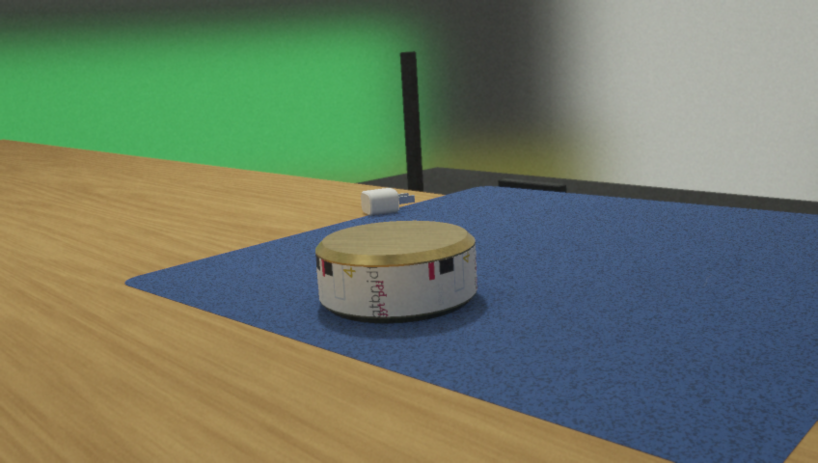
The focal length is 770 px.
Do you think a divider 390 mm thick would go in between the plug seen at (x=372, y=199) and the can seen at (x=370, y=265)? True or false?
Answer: False.
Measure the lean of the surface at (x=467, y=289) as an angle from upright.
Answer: 0 degrees.
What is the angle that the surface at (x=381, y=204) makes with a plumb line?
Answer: 1 degree.
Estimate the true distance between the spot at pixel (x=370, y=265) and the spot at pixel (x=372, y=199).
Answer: 266 mm.
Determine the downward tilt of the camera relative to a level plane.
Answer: 13 degrees.
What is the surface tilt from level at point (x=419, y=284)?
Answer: 90 degrees.
